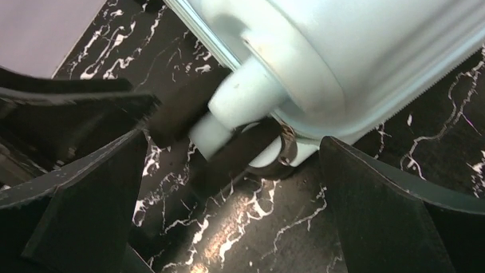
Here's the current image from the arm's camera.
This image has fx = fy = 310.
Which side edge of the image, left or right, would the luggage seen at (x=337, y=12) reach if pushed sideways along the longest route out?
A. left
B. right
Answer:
A
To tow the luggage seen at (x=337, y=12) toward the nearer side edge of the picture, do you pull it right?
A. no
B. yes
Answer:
B
